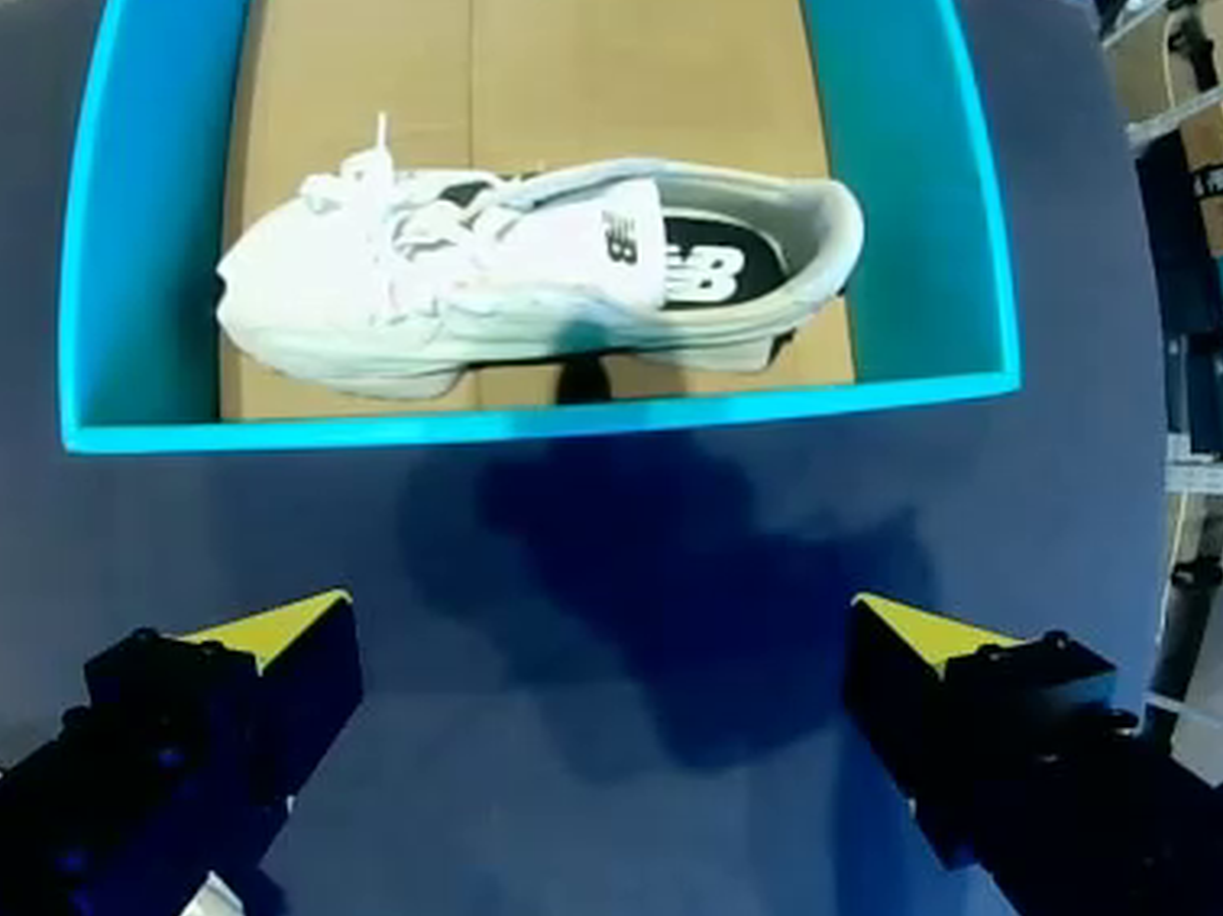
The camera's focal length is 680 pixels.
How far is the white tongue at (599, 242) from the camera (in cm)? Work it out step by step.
Real size ≈ 6.4 cm
Edge pixels: (499, 242), (664, 242)
Size in the image = 664 − 499 = 165 px
Depth = focal length × real size ÷ size in the image = 680 × 6.4 ÷ 165 = 26.4 cm
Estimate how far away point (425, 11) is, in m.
0.357
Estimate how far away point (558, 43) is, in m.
0.367
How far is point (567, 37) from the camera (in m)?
0.368
